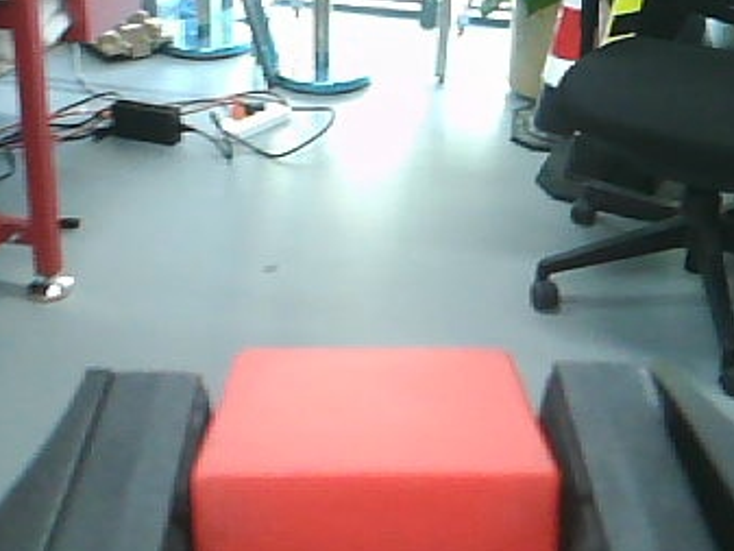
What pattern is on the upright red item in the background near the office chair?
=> It has red and white bands.
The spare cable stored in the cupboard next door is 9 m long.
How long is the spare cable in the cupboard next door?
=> 9 m
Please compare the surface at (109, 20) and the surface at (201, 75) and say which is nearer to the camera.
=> That's the surface at (109, 20).
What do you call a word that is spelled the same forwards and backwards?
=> A palindrome
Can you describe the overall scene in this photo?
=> A dark gripper holds a red block in the foreground, above a smooth grey floor. Behind it are a black office chair on the right, a red metal frame on the left, and some cables with a power strip on the floor. Bright light from the back reflects off the floor.
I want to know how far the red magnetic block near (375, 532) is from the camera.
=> Its depth is about 0.3 ft.
